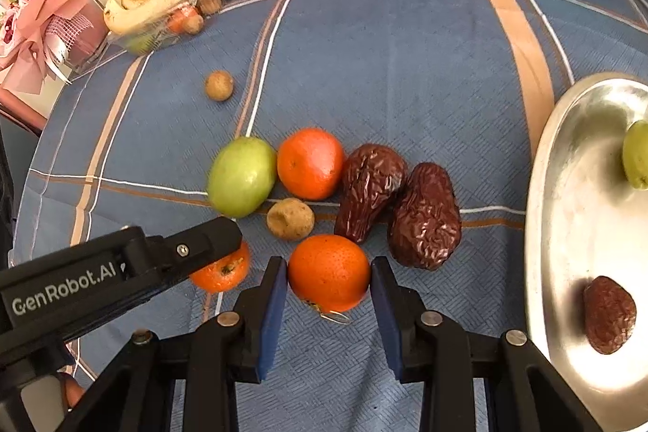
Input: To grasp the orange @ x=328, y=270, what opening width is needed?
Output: approximately 3.3 cm
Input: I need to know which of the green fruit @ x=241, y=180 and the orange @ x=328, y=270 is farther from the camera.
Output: the green fruit
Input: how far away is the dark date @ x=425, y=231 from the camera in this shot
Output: approximately 12.0 cm
